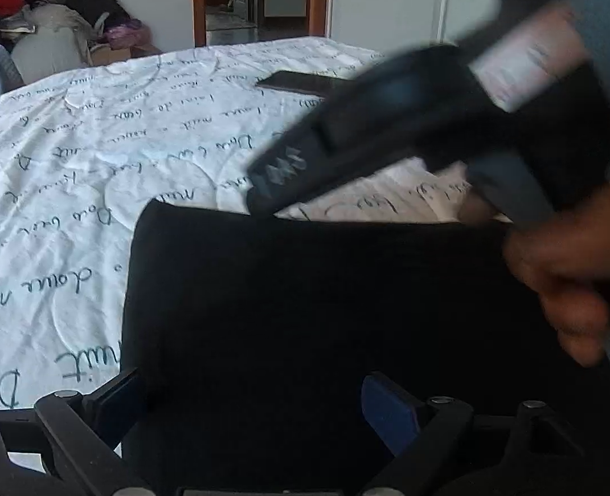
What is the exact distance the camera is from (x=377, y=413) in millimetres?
124

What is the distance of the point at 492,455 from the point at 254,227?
0.607 feet

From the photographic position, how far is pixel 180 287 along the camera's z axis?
0.206m

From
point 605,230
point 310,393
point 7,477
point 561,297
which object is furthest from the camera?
point 310,393

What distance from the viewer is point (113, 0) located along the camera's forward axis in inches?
76.50

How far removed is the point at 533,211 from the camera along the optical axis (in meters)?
0.109

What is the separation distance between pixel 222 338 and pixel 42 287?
0.131 metres

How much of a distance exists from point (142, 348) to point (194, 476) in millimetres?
67

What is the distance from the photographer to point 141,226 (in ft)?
0.831

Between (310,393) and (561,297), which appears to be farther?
(310,393)

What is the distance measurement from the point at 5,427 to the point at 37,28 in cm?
225.1

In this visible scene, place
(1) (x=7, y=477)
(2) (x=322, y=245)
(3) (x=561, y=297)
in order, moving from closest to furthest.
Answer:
(1) (x=7, y=477) < (3) (x=561, y=297) < (2) (x=322, y=245)

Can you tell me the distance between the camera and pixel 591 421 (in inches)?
5.75

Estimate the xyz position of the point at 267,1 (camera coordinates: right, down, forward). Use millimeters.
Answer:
(-304, -2436, 3672)

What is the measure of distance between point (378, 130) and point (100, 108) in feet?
1.526

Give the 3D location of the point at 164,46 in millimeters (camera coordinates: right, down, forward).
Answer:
(-835, -1267, 2323)

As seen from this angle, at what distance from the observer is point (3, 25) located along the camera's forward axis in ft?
4.787

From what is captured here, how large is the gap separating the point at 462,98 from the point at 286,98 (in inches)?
15.74

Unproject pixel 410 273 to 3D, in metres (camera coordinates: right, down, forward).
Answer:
(0.055, 0.013, 0.216)

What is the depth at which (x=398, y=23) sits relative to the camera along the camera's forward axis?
1.081 metres

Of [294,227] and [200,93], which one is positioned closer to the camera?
[294,227]

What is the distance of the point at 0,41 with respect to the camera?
1.413 m
